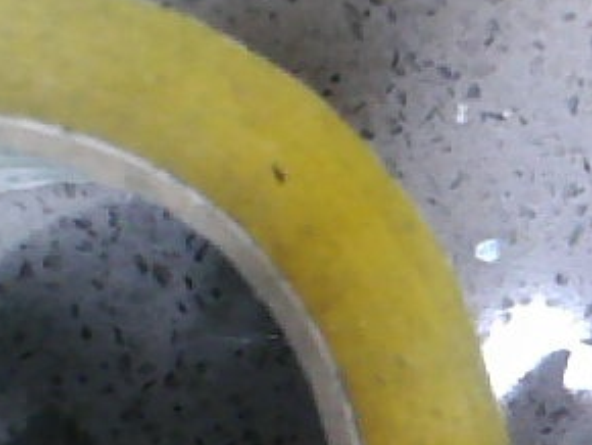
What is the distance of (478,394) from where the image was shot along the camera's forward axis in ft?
0.320

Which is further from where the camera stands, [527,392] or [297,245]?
[527,392]

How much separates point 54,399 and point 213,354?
2.4 cm

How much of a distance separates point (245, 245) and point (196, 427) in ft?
0.182

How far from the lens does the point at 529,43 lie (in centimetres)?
14.6

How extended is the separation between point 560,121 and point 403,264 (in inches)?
2.30

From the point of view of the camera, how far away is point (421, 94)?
147 mm

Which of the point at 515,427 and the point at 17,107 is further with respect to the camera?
the point at 515,427

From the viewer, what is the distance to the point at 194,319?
147 mm

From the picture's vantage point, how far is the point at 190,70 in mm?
100

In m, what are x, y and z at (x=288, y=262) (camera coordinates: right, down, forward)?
(-0.001, 0.004, 0.098)

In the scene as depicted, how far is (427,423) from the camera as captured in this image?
9.7 cm

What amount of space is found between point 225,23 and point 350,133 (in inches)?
2.13

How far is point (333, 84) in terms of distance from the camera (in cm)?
14.7

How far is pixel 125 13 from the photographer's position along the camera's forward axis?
101 millimetres

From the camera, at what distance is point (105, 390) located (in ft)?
0.483

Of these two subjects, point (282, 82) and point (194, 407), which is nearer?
point (282, 82)

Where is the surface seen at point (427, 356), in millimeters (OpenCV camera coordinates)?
(13, 13, 97)

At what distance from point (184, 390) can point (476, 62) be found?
0.211ft

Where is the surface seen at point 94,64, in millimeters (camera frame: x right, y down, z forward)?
(-19, -15, 100)
